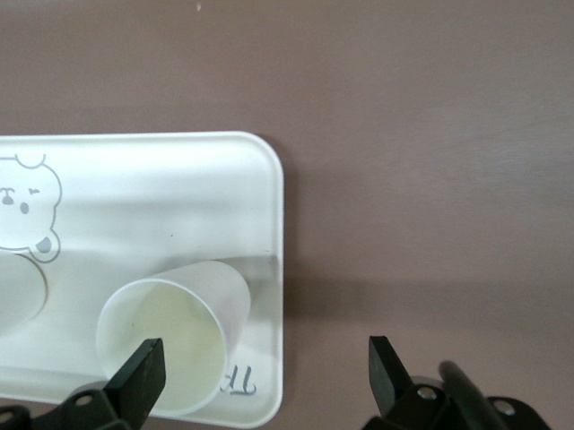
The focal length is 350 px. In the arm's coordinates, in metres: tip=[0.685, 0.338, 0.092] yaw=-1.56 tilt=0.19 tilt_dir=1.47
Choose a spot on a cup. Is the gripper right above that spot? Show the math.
Cup: at (195, 320)
Where the gripper would land: (297, 285)
Error right in the picture ≈ -0.075 m
Error up in the picture ≈ -0.026 m
Picture right, in the arm's axes = (cos(yaw), sin(yaw)) = (cos(-1.56), sin(-1.56)) = (0.011, -1.000)
Picture up, in the arm's axes = (-sin(yaw), cos(yaw)) = (1.000, 0.011)
Move = error right × picture right + error up × picture up = -0.075 × (0.011, -1.000) + (-0.026) × (1.000, 0.011) = (-0.027, 0.075) m
Goal = tip + move = (0.685, 0.338) + (-0.027, 0.075) = (0.658, 0.413) m
Length of the move = √((-0.027)² + 0.075²) = 0.080 m
Lined up (within 0.02 m)? 0.080 ≥ 0.02, so no
